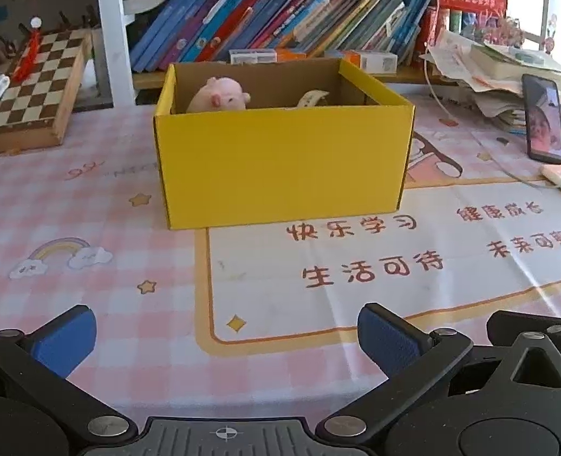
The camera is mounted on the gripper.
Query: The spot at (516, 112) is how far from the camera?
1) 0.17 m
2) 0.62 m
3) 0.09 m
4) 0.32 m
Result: 2
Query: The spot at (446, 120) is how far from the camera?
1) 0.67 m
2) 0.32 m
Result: 1
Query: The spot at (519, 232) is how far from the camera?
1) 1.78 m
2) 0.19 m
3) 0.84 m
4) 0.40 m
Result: 4
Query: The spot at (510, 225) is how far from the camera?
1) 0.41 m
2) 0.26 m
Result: 1
